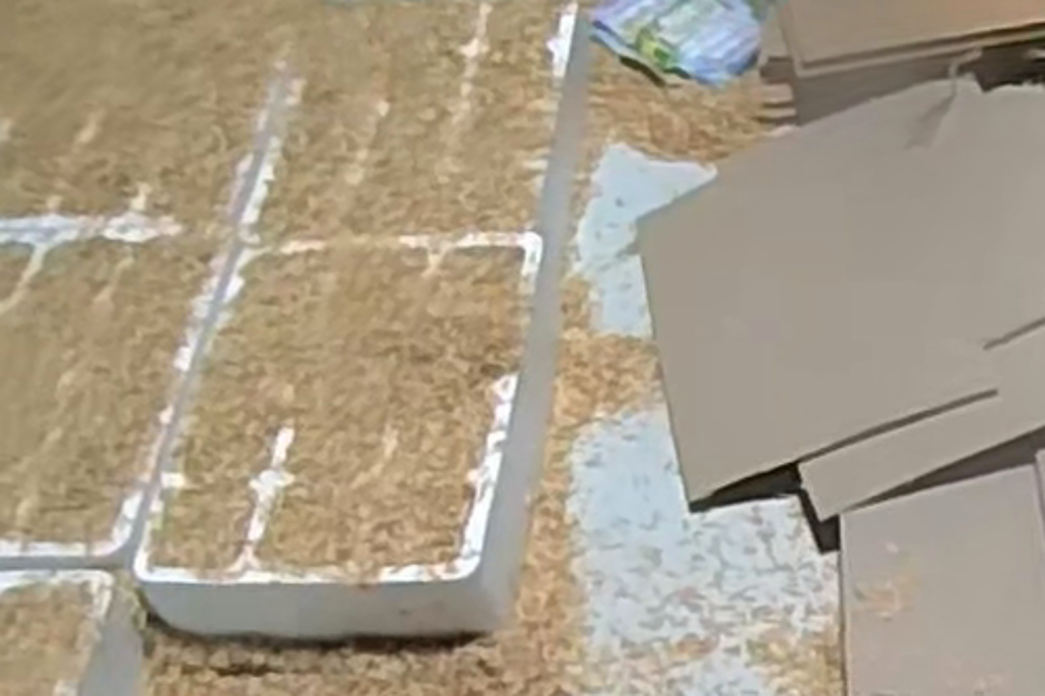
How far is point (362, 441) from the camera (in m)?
0.779
